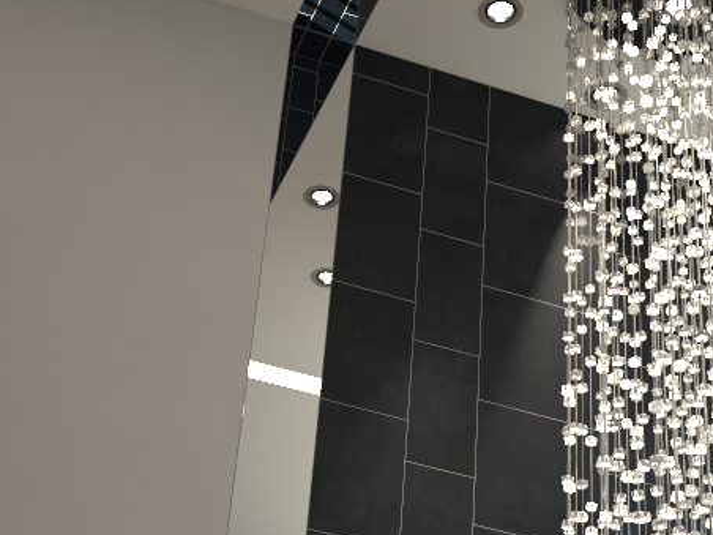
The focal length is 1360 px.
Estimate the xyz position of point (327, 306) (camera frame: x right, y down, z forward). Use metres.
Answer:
(-0.12, 0.16, 5.50)

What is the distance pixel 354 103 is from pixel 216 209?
0.92m

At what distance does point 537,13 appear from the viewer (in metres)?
6.14

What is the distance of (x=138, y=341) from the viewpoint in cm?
510

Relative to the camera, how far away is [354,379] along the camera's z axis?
211 inches

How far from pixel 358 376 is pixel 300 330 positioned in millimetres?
293

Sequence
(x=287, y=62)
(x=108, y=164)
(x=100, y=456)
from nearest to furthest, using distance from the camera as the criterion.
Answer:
(x=100, y=456) → (x=108, y=164) → (x=287, y=62)

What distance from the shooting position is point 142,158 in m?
5.57

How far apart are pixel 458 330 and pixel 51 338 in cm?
170

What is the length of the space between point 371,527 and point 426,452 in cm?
43

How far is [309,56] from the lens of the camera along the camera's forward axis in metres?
6.20

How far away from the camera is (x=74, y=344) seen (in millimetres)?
4993

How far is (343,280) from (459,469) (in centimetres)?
91

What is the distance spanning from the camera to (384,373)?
543 cm

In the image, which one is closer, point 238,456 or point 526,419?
point 238,456

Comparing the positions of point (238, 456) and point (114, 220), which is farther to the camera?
point (114, 220)

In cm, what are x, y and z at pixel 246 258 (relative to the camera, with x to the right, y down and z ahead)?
(-44, -3, 549)

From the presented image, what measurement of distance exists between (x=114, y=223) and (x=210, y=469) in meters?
1.09

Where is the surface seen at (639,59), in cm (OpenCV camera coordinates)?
(123, -89, 632)

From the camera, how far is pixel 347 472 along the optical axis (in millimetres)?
5125

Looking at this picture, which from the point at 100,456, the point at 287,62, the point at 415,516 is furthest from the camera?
the point at 287,62

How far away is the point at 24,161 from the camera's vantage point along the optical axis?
535 cm

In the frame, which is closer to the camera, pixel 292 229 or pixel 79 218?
pixel 79 218
